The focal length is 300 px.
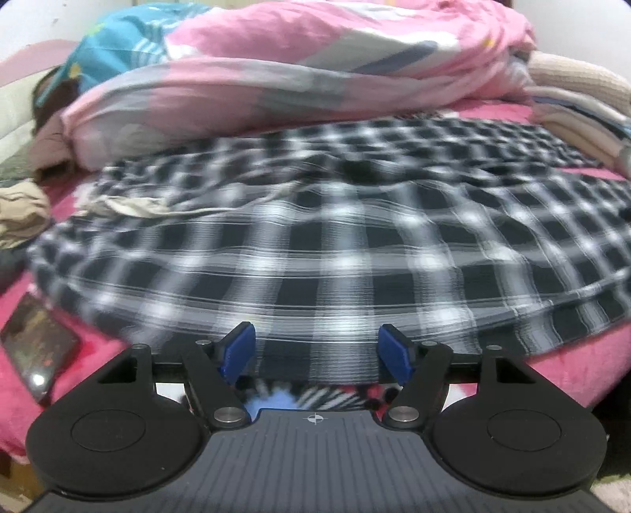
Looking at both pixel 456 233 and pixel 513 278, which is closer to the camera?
pixel 513 278

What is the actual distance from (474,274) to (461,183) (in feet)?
0.448

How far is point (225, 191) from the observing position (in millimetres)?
298

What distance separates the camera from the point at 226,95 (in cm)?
40.8

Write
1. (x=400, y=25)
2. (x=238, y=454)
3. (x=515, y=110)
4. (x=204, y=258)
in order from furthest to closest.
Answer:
1. (x=515, y=110)
2. (x=400, y=25)
3. (x=204, y=258)
4. (x=238, y=454)

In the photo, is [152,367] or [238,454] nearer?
[238,454]

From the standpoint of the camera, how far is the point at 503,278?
7.28 inches

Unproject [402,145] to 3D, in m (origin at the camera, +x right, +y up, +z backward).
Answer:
(0.123, 0.165, -0.392)

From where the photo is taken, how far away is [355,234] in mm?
236

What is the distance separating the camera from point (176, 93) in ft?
1.256

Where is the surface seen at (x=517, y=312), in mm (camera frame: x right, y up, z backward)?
(133, -35, -162)

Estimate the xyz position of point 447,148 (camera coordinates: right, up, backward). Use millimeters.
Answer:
(180, 155, -361)

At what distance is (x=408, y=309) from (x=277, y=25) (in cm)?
45.5

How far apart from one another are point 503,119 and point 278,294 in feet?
2.173

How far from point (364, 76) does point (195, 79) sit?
27.9 centimetres

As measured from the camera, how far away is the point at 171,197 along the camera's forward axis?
1.056 ft

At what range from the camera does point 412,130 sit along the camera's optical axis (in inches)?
17.54

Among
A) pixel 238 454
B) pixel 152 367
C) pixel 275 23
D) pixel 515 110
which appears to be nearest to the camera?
pixel 238 454

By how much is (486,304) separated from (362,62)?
0.437 metres

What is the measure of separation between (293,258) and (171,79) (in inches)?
15.44

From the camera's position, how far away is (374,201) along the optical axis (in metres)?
0.262

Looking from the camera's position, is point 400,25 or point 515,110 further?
point 515,110

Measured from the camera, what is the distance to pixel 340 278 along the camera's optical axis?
0.203 metres
